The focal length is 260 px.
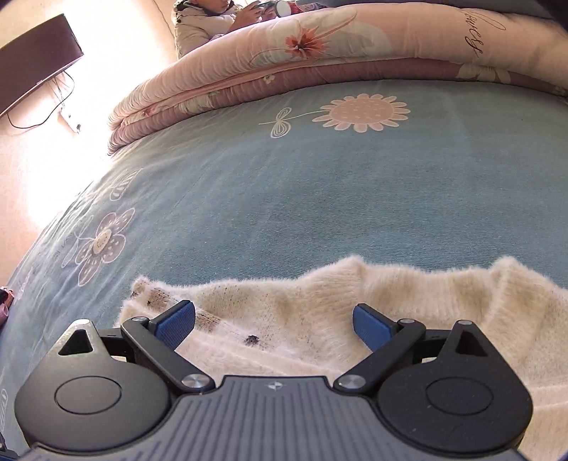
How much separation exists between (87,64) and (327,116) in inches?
71.46

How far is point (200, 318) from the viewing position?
17.8 cm

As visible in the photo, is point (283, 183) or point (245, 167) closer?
point (283, 183)

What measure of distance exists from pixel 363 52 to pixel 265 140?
26.6cm

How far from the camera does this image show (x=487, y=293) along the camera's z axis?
0.384 ft

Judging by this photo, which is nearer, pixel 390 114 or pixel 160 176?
pixel 390 114

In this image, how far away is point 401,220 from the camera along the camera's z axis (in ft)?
0.64

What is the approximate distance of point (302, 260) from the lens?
0.21 meters

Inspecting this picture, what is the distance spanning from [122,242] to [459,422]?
0.41 meters

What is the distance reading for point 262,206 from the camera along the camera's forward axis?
27.0 centimetres

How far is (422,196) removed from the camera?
0.20 metres

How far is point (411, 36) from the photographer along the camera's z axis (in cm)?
30.1

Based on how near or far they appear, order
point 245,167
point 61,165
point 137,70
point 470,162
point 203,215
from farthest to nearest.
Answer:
point 137,70 → point 61,165 → point 245,167 → point 203,215 → point 470,162

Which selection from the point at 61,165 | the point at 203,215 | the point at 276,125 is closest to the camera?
the point at 203,215

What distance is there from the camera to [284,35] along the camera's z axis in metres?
0.41

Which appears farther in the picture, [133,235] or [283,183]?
[133,235]

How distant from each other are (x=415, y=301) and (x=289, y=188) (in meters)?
0.18

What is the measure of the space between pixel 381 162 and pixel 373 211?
7.5cm

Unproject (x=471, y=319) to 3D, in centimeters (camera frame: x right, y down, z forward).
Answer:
(11.6, 4.5, 11.9)

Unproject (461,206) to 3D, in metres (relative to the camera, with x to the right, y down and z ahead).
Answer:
(0.156, -0.031, 0.180)

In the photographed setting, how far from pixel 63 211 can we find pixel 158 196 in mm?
653

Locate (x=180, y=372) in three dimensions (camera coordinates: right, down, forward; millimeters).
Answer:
(-25, 34, 61)

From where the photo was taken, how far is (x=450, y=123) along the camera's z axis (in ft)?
0.85
